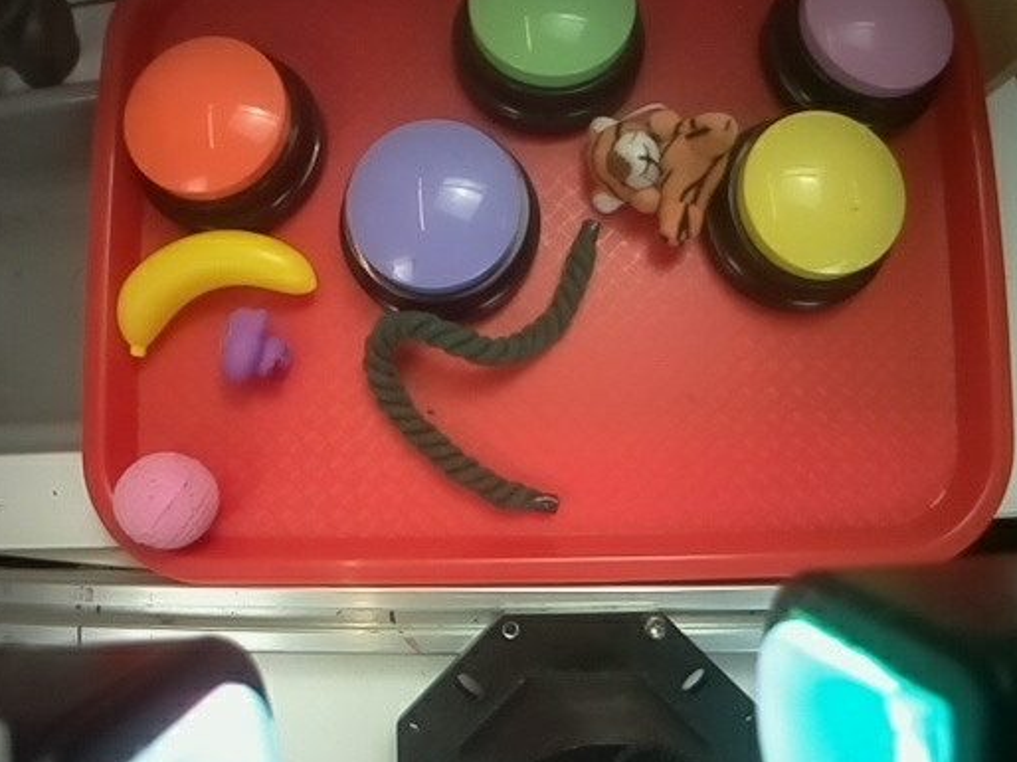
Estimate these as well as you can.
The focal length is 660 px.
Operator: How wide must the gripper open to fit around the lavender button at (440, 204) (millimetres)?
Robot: roughly 76 millimetres
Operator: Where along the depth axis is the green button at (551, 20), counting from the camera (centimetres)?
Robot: roughly 26.7 centimetres
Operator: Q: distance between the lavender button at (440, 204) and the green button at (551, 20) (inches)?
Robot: roughly 3.7 inches
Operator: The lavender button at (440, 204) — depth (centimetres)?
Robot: roughly 25.9 centimetres
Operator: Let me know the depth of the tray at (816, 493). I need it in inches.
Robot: roughly 11.6 inches
